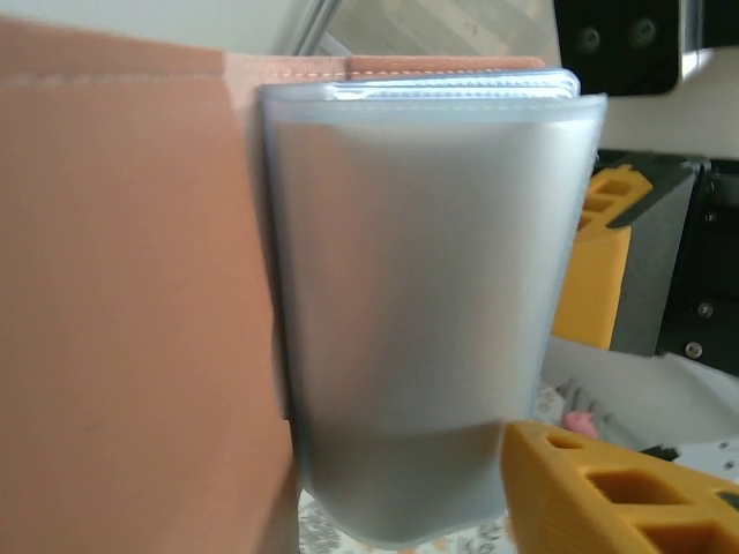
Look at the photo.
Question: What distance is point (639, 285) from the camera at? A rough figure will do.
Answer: About 13 cm

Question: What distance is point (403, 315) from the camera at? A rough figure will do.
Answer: About 7 cm

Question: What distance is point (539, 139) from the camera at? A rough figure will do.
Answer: About 6 cm

